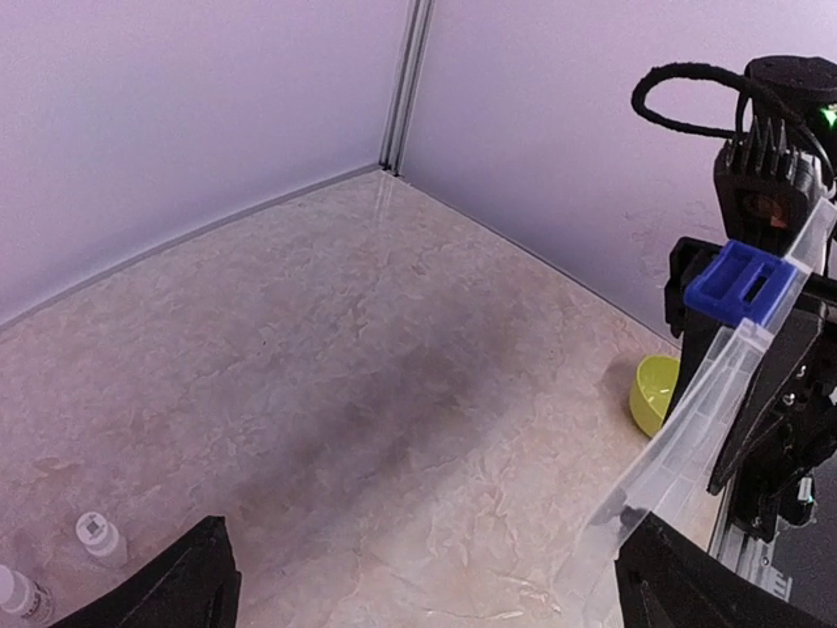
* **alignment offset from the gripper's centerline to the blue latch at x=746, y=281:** Right: 6.9cm; up: 5.7cm.
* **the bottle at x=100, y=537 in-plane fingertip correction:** Left: 21.5cm; down: 14.9cm.
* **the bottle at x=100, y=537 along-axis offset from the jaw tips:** 8.3cm.
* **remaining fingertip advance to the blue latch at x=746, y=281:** 1.4cm.
